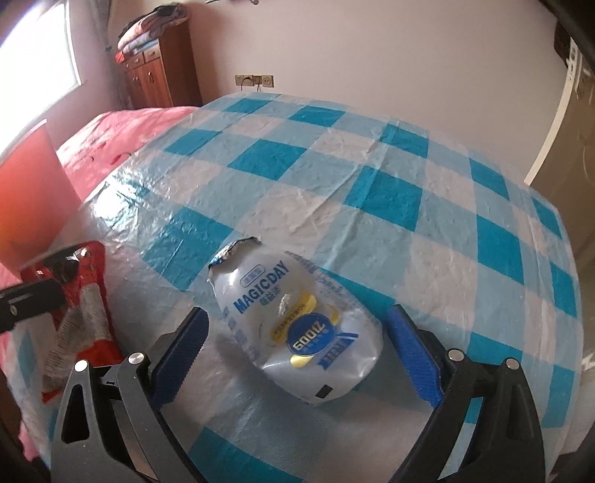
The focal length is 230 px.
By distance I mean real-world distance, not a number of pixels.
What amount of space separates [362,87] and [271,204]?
4.066ft

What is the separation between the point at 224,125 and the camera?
249 millimetres

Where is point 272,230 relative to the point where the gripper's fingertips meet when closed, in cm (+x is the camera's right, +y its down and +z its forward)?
(-2.0, -4.7, 2.2)

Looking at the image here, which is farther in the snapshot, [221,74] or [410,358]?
[221,74]

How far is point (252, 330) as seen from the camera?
0.315 feet

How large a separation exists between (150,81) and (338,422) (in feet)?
7.638

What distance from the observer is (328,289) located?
0.361 ft

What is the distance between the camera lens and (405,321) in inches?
3.63

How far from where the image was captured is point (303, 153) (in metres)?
0.202

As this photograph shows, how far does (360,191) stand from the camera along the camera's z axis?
0.561ft

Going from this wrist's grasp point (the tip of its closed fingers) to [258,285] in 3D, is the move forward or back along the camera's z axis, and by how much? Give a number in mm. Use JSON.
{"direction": "back", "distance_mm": 26}

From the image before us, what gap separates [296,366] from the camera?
0.288ft

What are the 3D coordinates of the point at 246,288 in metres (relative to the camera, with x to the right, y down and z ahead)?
(-0.024, 0.020, 0.102)

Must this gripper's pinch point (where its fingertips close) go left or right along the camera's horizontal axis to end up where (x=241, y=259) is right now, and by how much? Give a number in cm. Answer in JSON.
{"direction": "left", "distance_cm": 3.0}

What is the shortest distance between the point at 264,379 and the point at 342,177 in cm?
15.7

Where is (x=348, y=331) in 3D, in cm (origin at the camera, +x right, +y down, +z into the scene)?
(2.1, 3.7, 9.3)

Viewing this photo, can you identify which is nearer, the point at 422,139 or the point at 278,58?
the point at 422,139

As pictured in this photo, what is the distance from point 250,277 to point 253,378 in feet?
0.170

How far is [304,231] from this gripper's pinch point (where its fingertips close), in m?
0.051

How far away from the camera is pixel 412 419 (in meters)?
0.081

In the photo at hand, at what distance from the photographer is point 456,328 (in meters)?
0.107

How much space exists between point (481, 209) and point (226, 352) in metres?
0.233

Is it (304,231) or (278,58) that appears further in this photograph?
(278,58)

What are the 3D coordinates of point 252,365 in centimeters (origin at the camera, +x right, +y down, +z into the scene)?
(-2.4, 6.1, 10.3)

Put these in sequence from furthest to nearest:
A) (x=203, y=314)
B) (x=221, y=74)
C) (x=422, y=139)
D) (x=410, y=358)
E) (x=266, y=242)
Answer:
1. (x=221, y=74)
2. (x=422, y=139)
3. (x=266, y=242)
4. (x=203, y=314)
5. (x=410, y=358)

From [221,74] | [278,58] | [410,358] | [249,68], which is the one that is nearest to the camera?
[410,358]

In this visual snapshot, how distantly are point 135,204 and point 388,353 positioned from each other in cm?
23.6
